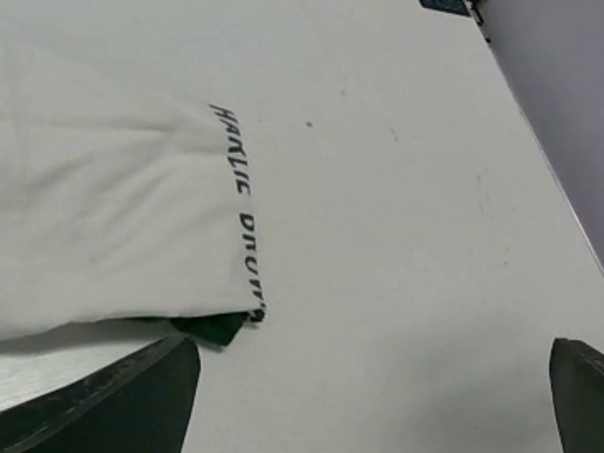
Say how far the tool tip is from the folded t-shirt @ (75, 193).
~333 millimeters.
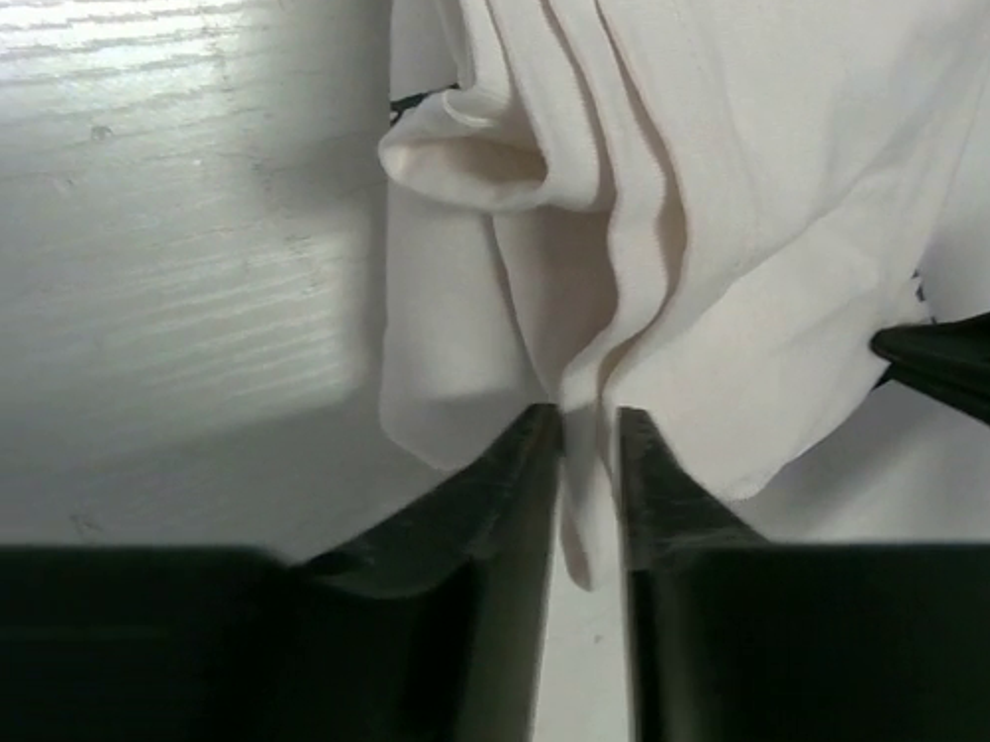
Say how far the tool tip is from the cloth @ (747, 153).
~60 millimeters.
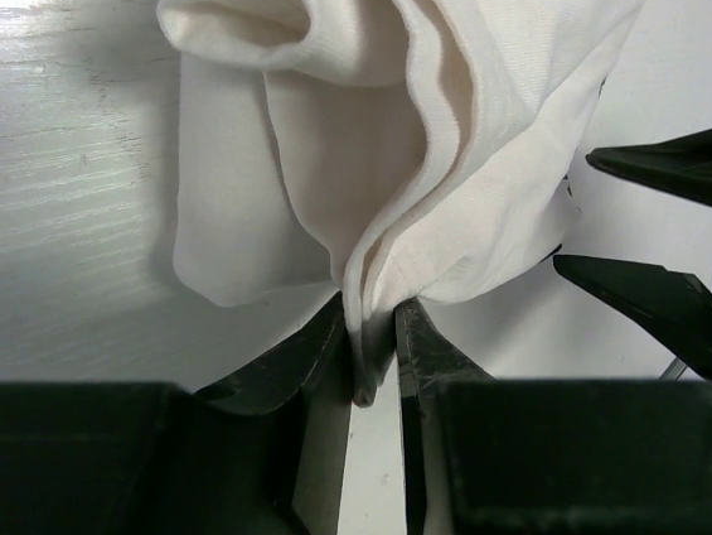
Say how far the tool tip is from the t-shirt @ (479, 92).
~68 millimeters.
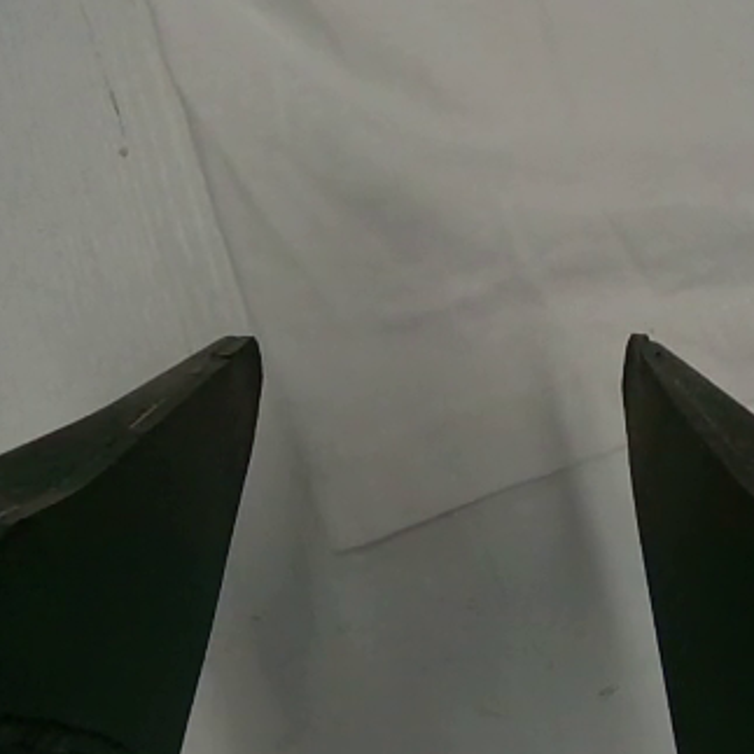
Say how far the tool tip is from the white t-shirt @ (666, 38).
~123 millimeters.
